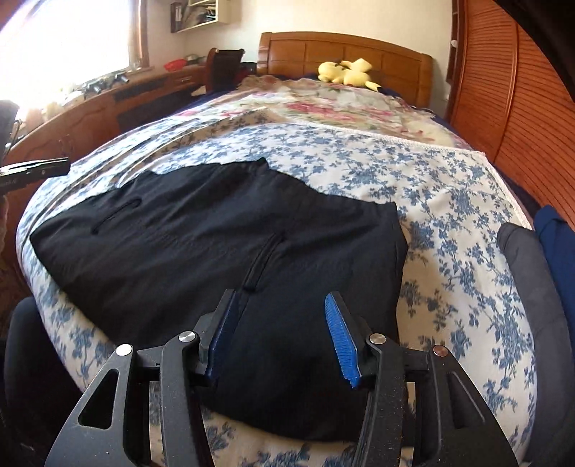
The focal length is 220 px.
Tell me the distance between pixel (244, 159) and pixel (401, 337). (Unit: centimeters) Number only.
44
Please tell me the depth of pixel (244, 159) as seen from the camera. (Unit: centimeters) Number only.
46
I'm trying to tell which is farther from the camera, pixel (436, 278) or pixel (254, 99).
pixel (254, 99)
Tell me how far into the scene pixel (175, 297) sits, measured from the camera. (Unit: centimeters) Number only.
17
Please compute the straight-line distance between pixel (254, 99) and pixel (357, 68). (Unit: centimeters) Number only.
91
